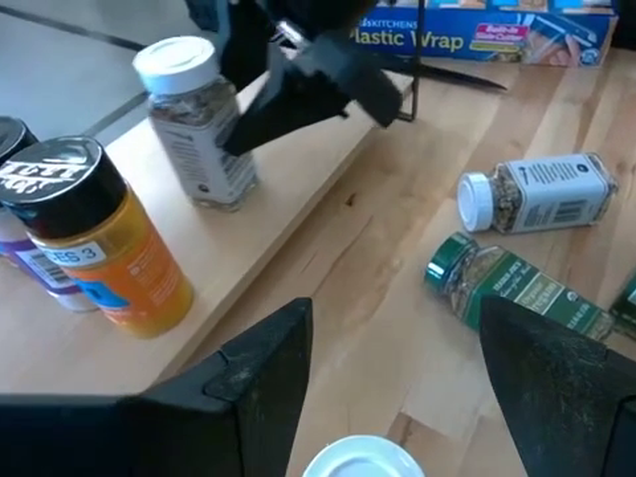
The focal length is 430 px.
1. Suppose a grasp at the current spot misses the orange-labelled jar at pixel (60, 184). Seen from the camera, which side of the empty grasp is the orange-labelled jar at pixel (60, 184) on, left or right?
left
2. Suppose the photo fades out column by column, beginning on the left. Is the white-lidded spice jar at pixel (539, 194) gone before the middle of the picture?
no
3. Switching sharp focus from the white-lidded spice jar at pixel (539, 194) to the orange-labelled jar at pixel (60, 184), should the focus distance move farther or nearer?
nearer
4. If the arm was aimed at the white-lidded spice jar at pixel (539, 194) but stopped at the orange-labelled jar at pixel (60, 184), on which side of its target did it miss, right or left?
left
